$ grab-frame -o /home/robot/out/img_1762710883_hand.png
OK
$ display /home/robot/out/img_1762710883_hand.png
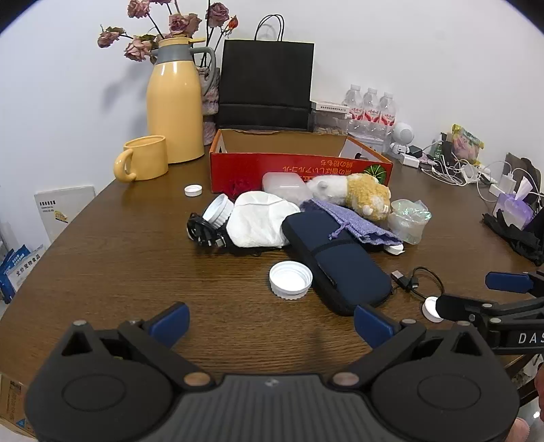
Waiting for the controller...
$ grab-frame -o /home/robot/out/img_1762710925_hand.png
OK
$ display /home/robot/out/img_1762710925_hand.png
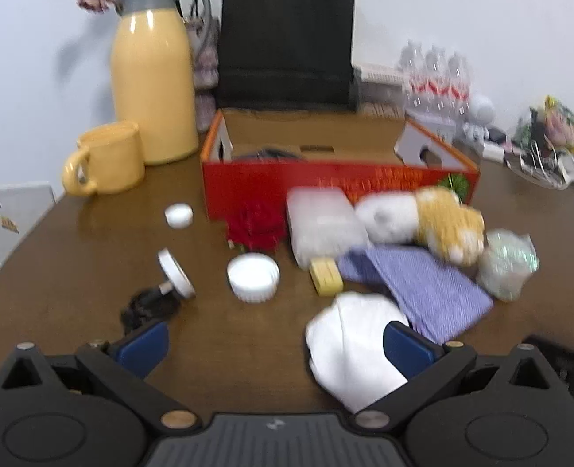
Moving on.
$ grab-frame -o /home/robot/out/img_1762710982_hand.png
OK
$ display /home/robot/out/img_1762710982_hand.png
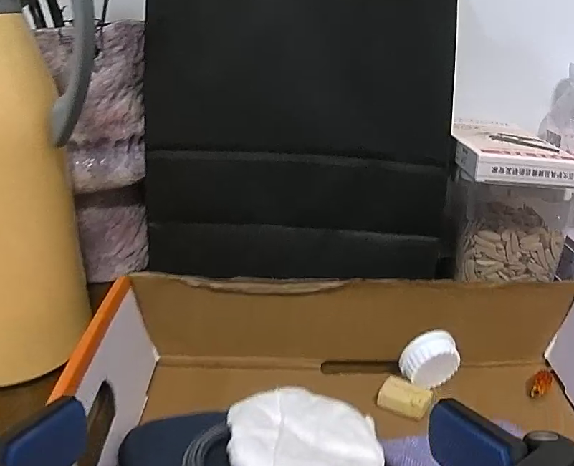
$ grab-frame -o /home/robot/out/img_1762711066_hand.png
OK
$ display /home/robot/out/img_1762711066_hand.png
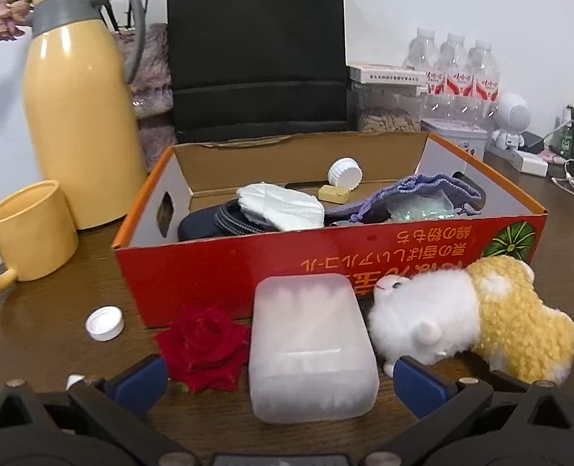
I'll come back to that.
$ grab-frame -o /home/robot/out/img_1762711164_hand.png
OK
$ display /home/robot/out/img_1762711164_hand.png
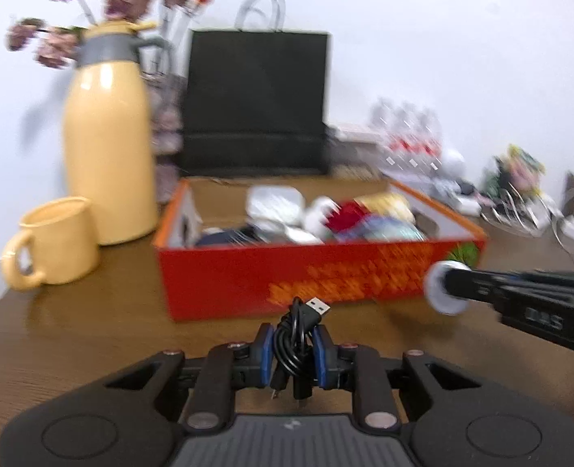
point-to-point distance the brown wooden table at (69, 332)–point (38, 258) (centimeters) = 11.4
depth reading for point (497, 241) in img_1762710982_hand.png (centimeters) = 43.5
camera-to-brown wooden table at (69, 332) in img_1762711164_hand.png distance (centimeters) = 20.8
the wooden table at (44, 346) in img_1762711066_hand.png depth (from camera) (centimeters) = 22.0
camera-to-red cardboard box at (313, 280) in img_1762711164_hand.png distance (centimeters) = 24.6
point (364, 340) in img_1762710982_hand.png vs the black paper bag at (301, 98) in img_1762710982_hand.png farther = black paper bag at (301, 98) in img_1762710982_hand.png
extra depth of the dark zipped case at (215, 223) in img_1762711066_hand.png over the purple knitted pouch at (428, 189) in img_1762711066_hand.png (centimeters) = 5.3
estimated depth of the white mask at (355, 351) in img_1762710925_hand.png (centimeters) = 19.8
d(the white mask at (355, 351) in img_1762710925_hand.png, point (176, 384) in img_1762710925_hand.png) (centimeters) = 12.0
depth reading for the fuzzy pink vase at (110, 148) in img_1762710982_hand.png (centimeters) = 43.3
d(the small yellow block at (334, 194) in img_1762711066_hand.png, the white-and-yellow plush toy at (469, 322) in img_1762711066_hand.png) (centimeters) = 24.0
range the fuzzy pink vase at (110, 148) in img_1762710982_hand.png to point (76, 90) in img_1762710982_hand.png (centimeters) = 13.7
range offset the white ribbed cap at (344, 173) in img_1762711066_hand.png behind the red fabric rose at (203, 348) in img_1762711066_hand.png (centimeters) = 21.3
